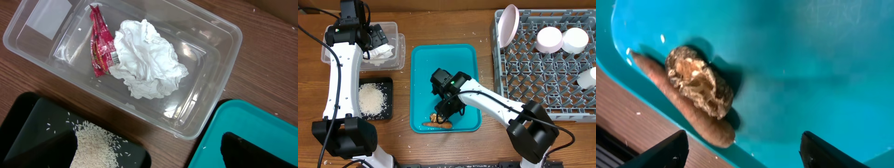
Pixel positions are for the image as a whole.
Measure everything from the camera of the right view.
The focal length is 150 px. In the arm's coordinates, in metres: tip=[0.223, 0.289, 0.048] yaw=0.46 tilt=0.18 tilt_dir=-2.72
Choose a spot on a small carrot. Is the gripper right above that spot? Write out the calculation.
Small carrot: at (713, 128)
Going straight down, the gripper lands at: (753, 98)
Gap right in the image ≈ -0.034 m
Gap up in the image ≈ -0.021 m
Image right, in the arm's axes = (cos(yaw), sin(yaw)) = (cos(0.46), sin(0.46)) = (0.896, 0.444)
Image up, in the arm's axes = (-sin(yaw), cos(yaw)) = (-0.444, 0.896)
Move = gap right * image right + gap up * image up = -0.034 * (0.896, 0.444) + (-0.021) * (-0.444, 0.896) = (-0.021, -0.034) m
New position = tip + move = (0.223, 0.289) + (-0.021, -0.034) = (0.202, 0.255) m
Length of the move = sqrt((-0.021)^2 + (-0.034)^2) = 0.040 m
Lined up (within 0.02 m)? 0.040 >= 0.02, so no
